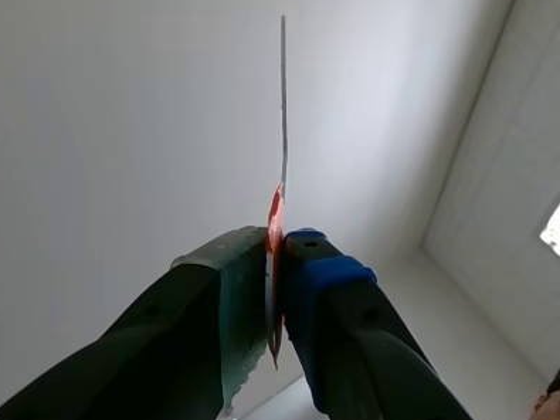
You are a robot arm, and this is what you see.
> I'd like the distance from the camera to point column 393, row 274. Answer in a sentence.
Point column 393, row 274 lies at roughly 270.1cm from the camera.
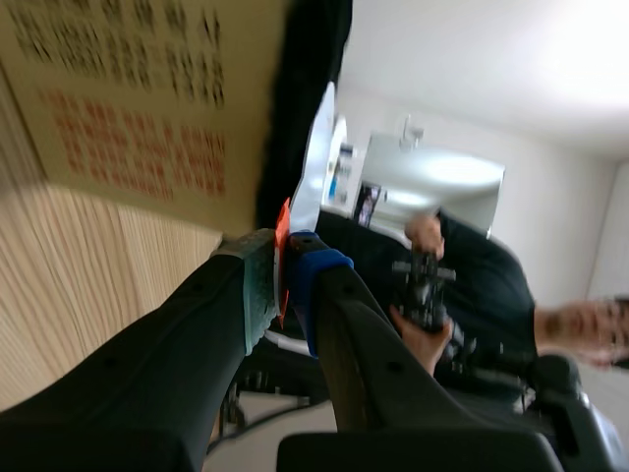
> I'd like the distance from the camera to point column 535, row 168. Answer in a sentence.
Point column 535, row 168 lies at roughly 239.5cm from the camera.
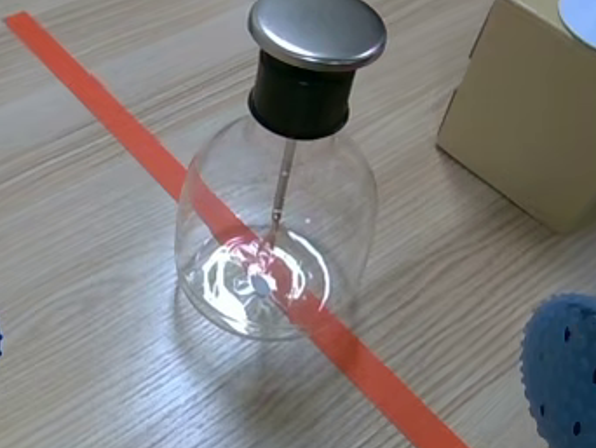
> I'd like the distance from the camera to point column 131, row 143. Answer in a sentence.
Point column 131, row 143 lies at roughly 42.1cm from the camera.
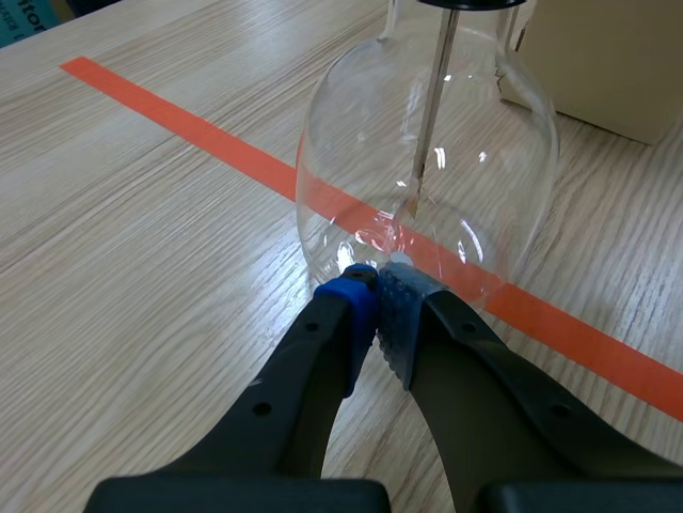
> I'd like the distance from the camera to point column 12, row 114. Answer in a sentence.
Point column 12, row 114 lies at roughly 26.7cm from the camera.
